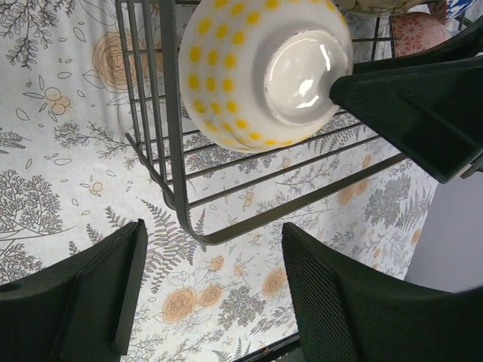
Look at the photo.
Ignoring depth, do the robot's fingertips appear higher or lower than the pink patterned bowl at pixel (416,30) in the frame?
In the frame, the robot's fingertips appear lower than the pink patterned bowl at pixel (416,30).
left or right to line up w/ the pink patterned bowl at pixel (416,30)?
For the pink patterned bowl at pixel (416,30), it's right.
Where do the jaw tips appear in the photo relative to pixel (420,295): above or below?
The jaw tips appear above pixel (420,295) in the photo.
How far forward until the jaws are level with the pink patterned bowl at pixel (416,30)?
Roughly 8.6 inches.
